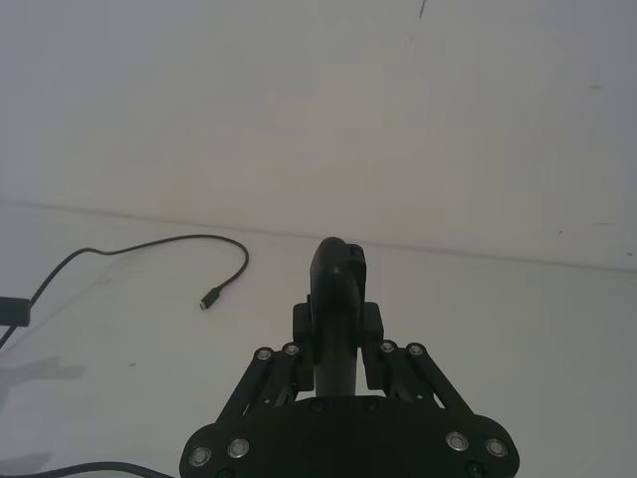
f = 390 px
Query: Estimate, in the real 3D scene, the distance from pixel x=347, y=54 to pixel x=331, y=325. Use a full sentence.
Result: Taking depth into account, pixel x=347, y=54 and pixel x=331, y=325 are 381 millimeters apart.
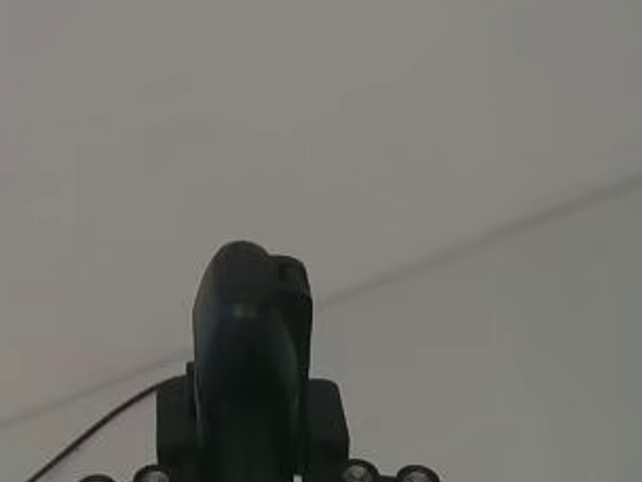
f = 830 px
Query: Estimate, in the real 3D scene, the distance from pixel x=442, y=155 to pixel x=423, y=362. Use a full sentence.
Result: Taking depth into account, pixel x=442, y=155 and pixel x=423, y=362 are 178 millimeters apart.
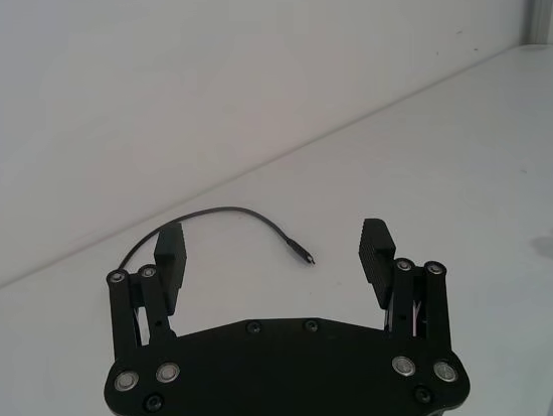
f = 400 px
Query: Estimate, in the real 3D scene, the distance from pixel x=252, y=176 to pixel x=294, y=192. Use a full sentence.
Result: Taking depth into account, pixel x=252, y=176 and pixel x=294, y=192 are 73 millimeters apart.
